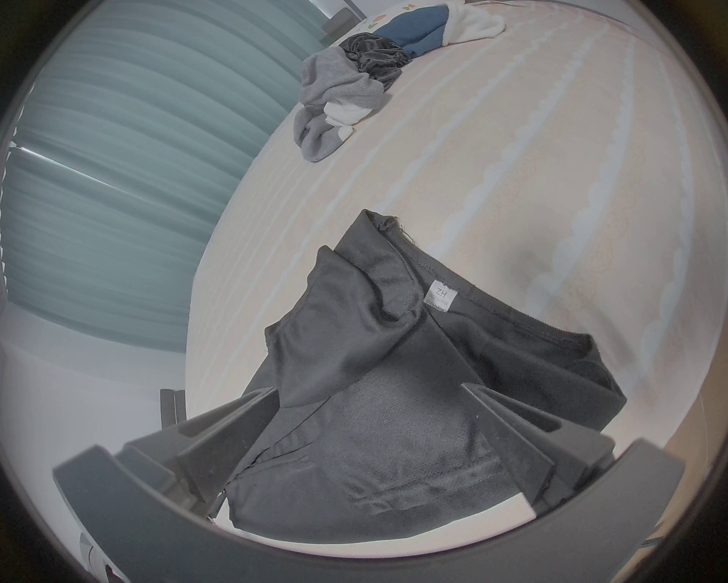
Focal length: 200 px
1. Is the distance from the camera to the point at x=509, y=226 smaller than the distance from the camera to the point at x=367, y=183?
yep
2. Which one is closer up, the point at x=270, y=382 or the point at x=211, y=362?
point at x=270, y=382
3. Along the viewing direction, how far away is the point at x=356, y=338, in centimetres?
15.0
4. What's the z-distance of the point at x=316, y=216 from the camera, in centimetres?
25.8
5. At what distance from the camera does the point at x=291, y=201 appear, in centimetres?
32.9
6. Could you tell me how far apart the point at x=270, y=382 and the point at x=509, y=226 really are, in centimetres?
29.2
